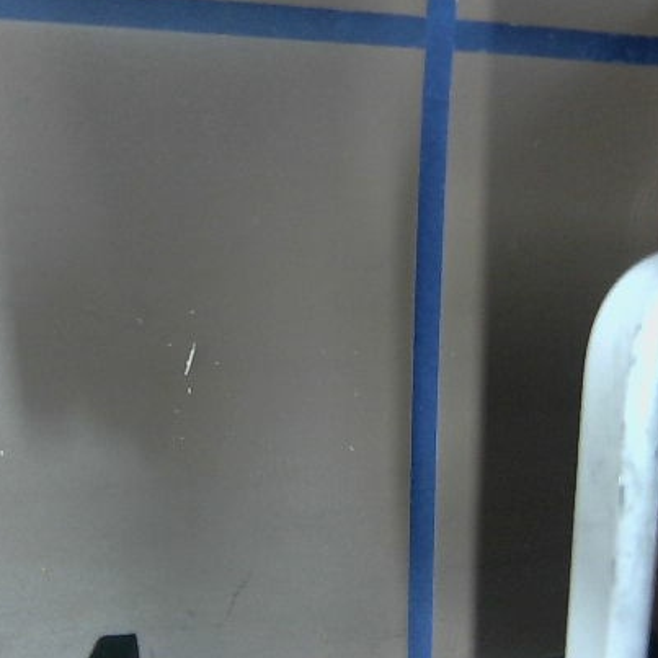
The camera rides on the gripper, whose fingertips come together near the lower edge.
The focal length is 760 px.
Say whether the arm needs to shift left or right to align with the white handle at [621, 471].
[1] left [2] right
2
